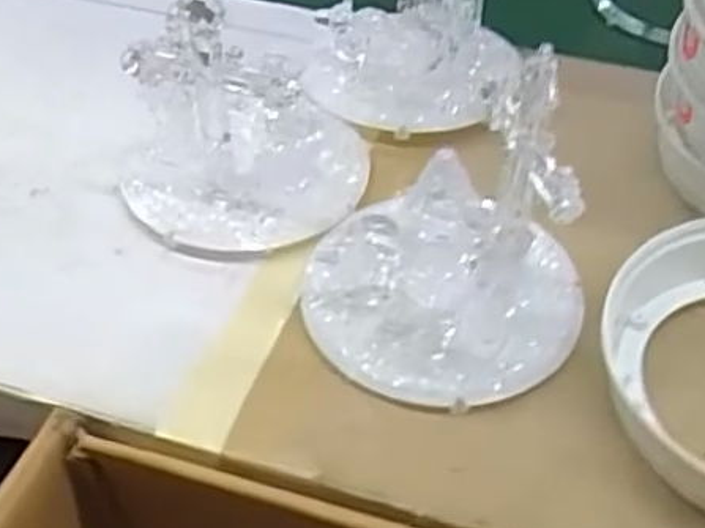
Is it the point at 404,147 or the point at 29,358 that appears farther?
the point at 404,147

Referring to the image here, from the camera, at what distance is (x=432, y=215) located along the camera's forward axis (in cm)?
48.7

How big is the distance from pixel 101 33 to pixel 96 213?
0.161 meters

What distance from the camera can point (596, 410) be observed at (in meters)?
0.420

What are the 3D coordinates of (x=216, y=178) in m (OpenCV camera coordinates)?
(-0.070, -0.044, 0.501)

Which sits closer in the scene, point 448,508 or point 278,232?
point 448,508

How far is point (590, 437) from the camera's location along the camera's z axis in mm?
412

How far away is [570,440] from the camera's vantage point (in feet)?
1.347

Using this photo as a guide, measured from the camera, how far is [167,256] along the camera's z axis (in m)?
0.488

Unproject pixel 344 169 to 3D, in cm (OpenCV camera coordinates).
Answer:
(-0.4, -5.1, 52.1)

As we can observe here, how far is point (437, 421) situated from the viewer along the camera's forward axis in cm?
42.1

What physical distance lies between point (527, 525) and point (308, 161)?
0.215 metres

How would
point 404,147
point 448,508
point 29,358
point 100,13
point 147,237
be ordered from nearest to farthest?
point 448,508, point 29,358, point 147,237, point 404,147, point 100,13

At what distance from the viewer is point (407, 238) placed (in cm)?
47.7

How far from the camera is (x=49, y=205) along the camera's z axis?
51.7cm

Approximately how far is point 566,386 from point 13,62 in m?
0.399

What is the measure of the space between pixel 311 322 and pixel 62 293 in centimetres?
12.9

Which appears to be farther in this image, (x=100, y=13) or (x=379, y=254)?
(x=100, y=13)

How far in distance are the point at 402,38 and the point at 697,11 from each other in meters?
0.178

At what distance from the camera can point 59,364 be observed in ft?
1.450

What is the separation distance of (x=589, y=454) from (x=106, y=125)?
0.316 meters

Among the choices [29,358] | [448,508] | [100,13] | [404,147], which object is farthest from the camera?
[100,13]

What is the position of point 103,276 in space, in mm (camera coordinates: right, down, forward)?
(-125, 6, 485)
